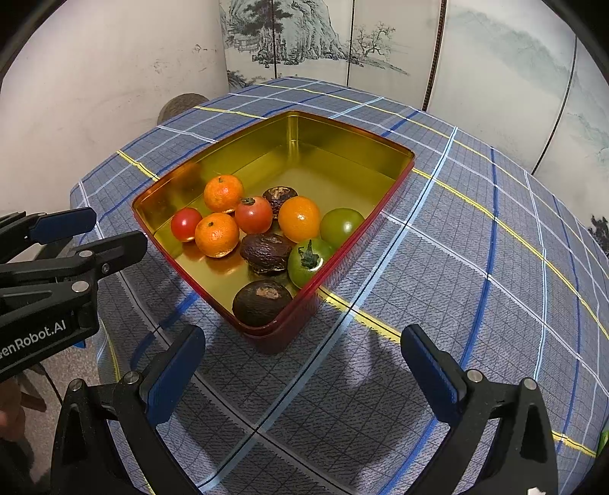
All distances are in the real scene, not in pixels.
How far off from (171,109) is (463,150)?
1643mm

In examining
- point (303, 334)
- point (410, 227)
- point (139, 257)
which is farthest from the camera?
point (410, 227)

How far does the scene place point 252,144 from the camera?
25.3 cm

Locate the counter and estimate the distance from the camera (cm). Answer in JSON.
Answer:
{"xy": [475, 243], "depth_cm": 20.4}

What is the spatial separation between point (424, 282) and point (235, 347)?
15.8 centimetres

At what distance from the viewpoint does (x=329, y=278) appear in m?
0.138

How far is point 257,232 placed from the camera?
187mm

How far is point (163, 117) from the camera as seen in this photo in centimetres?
113.8

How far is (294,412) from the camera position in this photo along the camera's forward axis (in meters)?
0.124

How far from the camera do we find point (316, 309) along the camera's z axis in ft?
0.521

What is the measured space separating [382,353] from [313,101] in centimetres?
49.3

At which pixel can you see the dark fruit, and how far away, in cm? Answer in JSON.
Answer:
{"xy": [261, 302], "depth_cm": 14.2}

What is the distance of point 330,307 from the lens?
0.168 metres

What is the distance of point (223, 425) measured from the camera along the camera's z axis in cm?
11.6

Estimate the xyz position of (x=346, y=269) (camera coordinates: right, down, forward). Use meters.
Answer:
(0.032, 0.008, 0.171)

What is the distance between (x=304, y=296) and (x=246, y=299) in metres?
0.044

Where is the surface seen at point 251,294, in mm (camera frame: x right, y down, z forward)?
(-33, 23, 147)

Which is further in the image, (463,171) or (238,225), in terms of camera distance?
(463,171)
